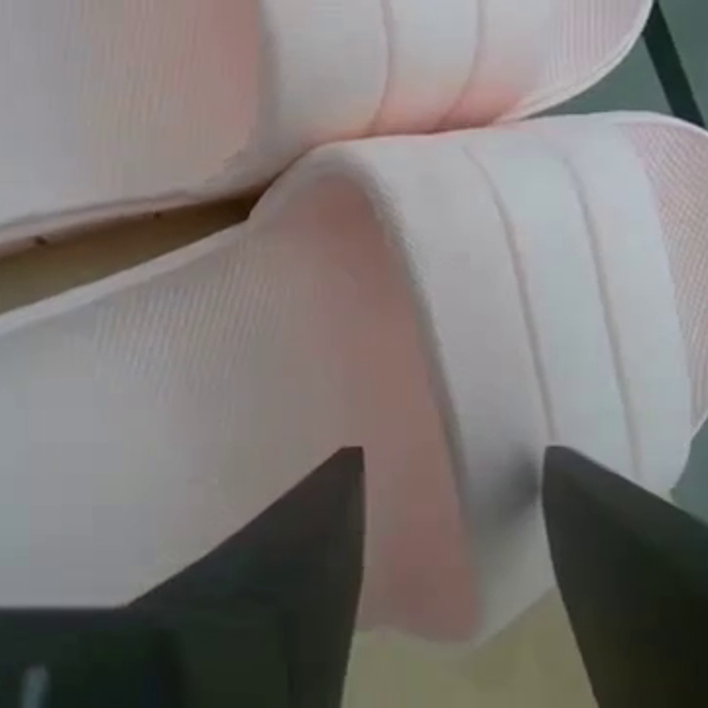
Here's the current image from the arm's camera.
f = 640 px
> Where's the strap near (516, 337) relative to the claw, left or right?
Right.
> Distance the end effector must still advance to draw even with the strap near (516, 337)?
18 mm.
